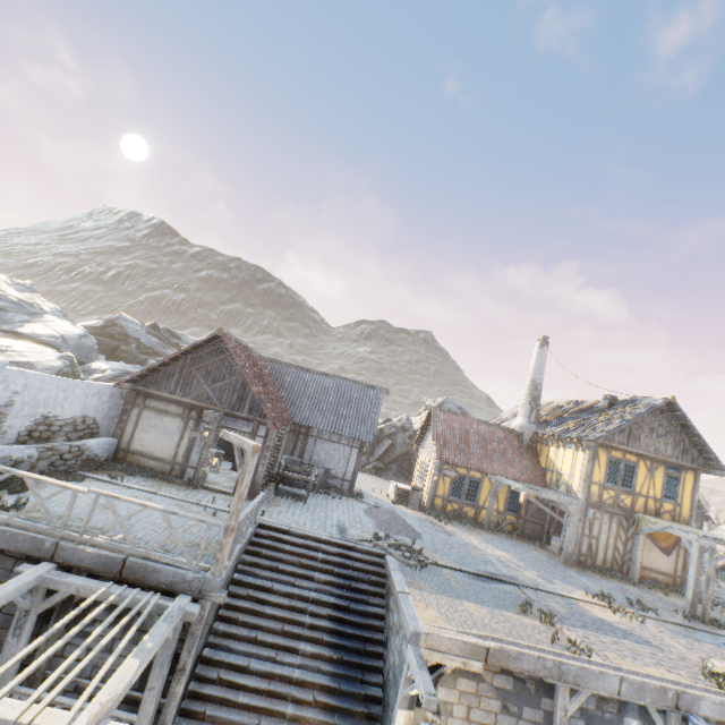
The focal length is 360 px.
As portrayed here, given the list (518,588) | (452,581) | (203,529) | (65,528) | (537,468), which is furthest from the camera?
(537,468)

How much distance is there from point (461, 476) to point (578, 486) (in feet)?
18.5

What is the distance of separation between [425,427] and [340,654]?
49.8ft

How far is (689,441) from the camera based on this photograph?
59.1ft

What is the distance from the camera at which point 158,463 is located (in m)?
13.8

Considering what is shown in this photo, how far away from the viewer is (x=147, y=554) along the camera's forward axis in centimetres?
791

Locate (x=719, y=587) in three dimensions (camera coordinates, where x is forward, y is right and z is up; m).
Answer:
(17.64, 17.39, -10.94)

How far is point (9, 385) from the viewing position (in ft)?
32.8

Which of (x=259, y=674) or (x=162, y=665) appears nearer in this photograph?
(x=162, y=665)

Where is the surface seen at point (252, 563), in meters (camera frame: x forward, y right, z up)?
(10.84, -3.30, -6.01)

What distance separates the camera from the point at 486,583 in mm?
11969

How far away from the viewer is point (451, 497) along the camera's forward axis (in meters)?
20.1

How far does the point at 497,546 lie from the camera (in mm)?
16828

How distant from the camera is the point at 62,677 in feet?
23.9

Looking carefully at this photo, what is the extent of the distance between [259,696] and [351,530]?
5745 millimetres

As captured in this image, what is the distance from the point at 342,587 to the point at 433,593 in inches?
107

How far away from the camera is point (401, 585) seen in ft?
33.3

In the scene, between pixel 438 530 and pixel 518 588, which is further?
pixel 438 530

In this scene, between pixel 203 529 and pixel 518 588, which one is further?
pixel 518 588

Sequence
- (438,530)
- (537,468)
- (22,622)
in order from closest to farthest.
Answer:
1. (22,622)
2. (438,530)
3. (537,468)

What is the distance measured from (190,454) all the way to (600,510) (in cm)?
1882

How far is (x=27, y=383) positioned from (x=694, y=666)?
2032 cm

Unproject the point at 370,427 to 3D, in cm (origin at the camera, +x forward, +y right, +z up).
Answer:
(1958, 46, -352)
